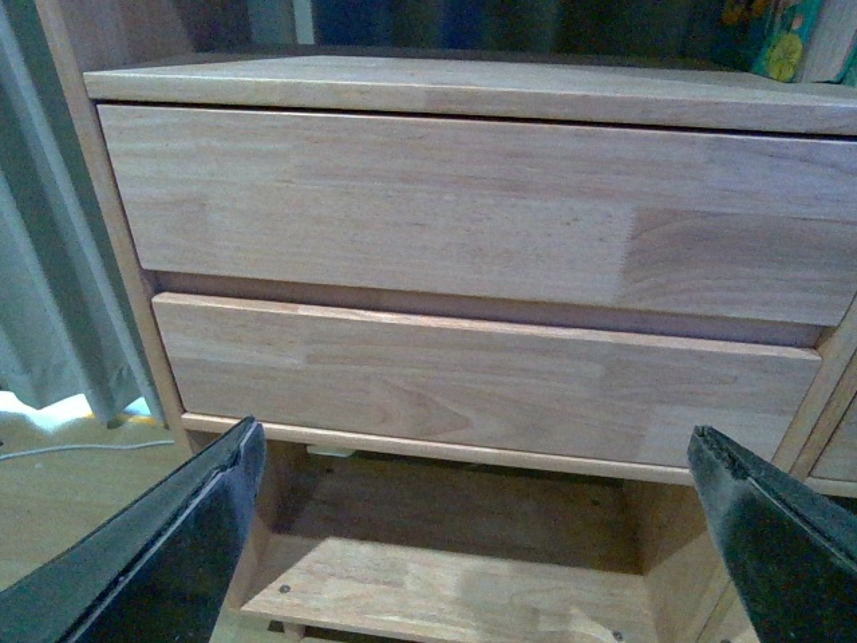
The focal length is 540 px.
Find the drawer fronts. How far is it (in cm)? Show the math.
Pixel: (454, 201)
Edges: (473, 294), (483, 122)
Span in pixels = sqrt((483 - 473)**2 + (294 - 122)**2) = 172 px
True span ~ 12.3 cm
Depth = focal length * true span / span in pixels = 540 * 12.3 / 172 = 38.6 cm
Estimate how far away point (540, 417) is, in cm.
45.9
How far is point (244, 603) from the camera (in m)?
0.71
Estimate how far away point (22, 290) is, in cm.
106.7
